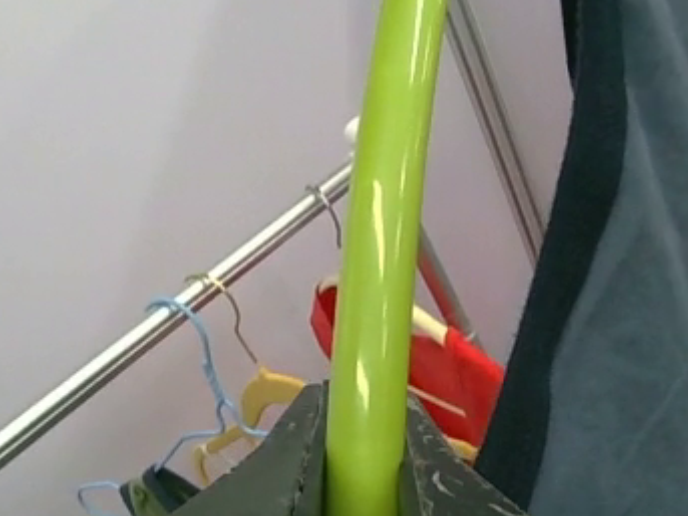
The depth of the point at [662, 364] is 17 centimetres.
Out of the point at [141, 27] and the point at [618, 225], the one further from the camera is the point at [141, 27].
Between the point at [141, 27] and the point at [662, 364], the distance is 70 centimetres.
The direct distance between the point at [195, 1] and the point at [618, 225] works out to 71 centimetres.
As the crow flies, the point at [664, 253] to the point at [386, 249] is 9 centimetres.
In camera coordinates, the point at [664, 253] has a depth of 17 centimetres.
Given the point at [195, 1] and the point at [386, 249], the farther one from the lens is the point at [195, 1].
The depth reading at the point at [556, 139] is 103 centimetres.
